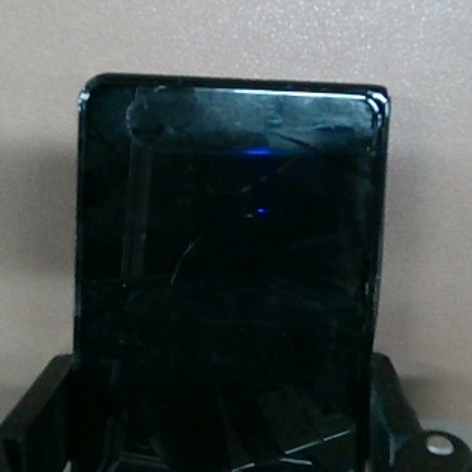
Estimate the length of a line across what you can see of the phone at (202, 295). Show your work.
Physical size ~ 6.9 cm
Edges: (76, 292), (376, 300)
Size in the image = sqrt((376 - 76)**2 + (300 - 292)**2) = 300 px
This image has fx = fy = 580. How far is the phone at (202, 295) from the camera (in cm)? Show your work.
Distance = focal length * physical size / size in the image = 580 * 6.9 / 300 = 13.3 cm
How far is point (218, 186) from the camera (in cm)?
13.1
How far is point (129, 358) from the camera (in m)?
0.135
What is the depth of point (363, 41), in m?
0.140
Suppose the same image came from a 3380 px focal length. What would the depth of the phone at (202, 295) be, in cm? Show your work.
Distance = focal length * physical size / size in the image = 3380 * 6.9 / 300 = 77.7 cm
